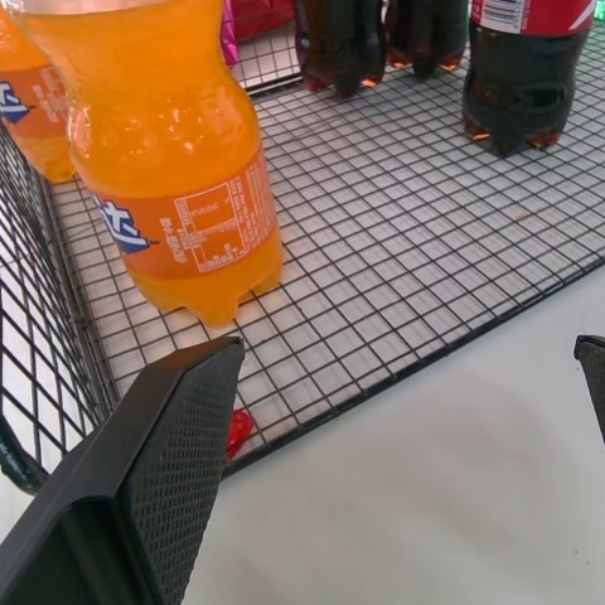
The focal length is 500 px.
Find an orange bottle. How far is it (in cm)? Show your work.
Position in the image: (168, 163)
Endpoints: (82, 179), (253, 109)
Size in pixels = √((253 - 82)² + (179 - 109)²) = 185 px
True size ≈ 6.0 cm
Depth = focal length × true size / size in pixels = 500 × 6.0 / 185 = 16.2 cm
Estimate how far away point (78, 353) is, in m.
0.198
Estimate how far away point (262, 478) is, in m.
0.159
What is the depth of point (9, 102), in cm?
24.6
